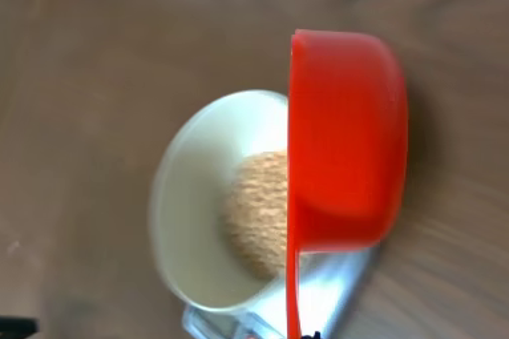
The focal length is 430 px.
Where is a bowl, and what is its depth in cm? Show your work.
Location: (234, 130)
Opposite edges: (214, 311), (220, 98)
Size in pixels = √((220 - 214)² + (311 - 98)²) = 213 px
Real size ≈ 16.4 cm
Depth = focal length × real size / size in pixels = 430 × 16.4 / 213 = 33.1 cm
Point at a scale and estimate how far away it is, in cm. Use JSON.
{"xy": [239, 335], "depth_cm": 40.1}
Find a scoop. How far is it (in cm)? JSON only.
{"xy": [346, 79], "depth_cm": 10.1}
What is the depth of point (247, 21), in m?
0.494
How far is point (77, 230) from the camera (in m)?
0.629
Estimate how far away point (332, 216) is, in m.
0.099
